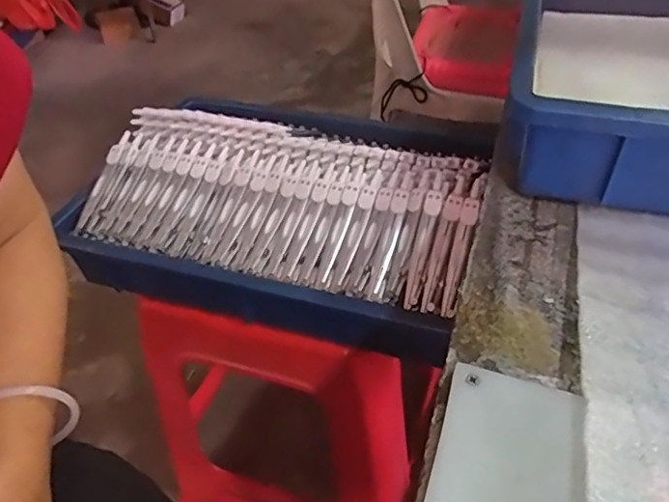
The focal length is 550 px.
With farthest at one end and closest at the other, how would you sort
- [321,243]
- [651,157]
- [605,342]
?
[321,243]
[651,157]
[605,342]

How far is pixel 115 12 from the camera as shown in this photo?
97.79 inches

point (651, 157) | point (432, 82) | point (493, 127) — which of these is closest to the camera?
point (651, 157)

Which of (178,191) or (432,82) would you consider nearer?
(178,191)

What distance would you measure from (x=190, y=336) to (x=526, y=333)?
0.38 metres

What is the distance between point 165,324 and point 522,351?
400 mm

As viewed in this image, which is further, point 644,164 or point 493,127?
point 493,127

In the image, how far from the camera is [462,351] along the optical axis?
285 millimetres

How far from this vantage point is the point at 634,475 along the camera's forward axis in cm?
21.9

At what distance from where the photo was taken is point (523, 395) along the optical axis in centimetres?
25.5

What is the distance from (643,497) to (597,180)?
21.3cm

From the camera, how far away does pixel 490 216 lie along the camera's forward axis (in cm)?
36.3

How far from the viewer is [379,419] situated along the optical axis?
564 millimetres

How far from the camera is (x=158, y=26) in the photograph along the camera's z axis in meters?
2.50

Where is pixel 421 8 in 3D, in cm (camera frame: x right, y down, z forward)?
(20.2, -56.3, 127.1)

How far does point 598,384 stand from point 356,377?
0.29 m

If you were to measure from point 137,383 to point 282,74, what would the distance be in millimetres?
1428

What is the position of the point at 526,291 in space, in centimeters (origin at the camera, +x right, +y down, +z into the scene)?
(11.0, 2.3, 31.3)

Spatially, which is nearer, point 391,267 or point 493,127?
point 391,267

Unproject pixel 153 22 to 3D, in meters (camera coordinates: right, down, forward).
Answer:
(-0.811, -1.025, 2.487)

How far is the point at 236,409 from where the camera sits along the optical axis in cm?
99.3

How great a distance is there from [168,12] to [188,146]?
2.24 m

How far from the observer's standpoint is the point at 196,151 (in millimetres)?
571
